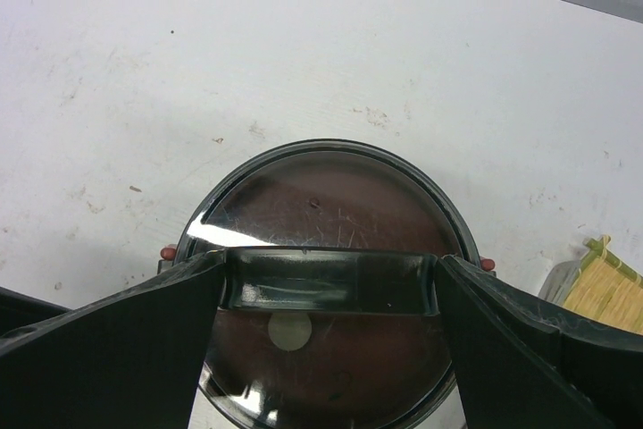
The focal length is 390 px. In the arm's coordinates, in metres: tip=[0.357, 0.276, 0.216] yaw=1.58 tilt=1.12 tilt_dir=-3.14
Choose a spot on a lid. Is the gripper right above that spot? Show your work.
Lid: pixel (314, 370)
Going straight down, the gripper lands at: (326, 261)
Error right in the image: about -0.005 m
Error up in the image: about -0.043 m
Image right, in the arm's axes = (cos(yaw), sin(yaw)) = (cos(1.58), sin(1.58)) = (-0.009, 1.000)
Image up, in the arm's axes = (-sin(yaw), cos(yaw)) = (-1.000, -0.009)
Move = error right * image right + error up * image up = -0.005 * (-0.009, 1.000) + (-0.043) * (-1.000, -0.009) = (0.043, -0.005) m
Target = tip + move = (0.357, 0.276) + (0.043, -0.005) = (0.400, 0.271) m
Distance to move = sqrt(0.043^2 + (-0.005)^2) = 0.043 m
Lined up (within 0.02 m)? 0.043 >= 0.02, so no
